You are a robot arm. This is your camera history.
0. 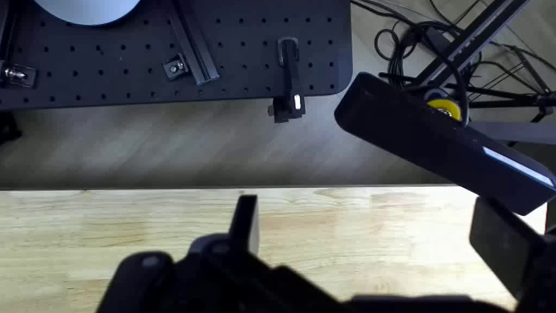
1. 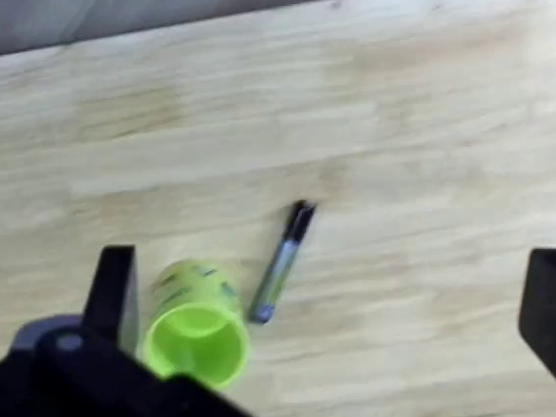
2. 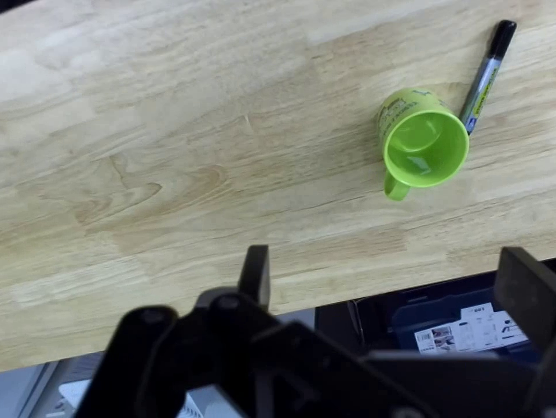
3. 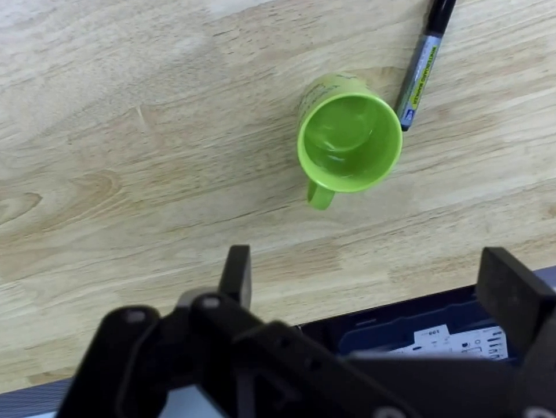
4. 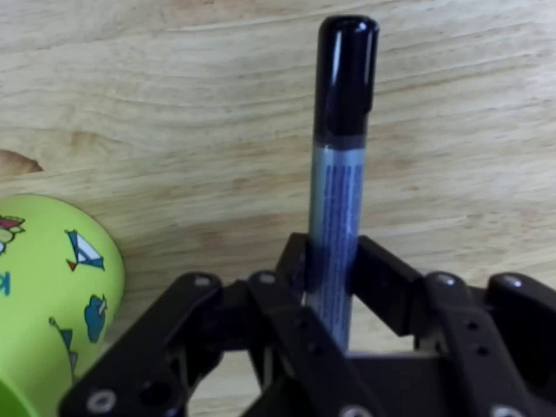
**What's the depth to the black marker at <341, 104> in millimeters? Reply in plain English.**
135mm or so.

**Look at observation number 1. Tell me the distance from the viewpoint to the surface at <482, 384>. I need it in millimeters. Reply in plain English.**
Its depth is about 756mm.

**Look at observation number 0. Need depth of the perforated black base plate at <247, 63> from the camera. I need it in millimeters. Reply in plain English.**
I'd estimate 544mm.

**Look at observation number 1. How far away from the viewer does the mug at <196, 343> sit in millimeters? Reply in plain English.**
Approximately 678mm.

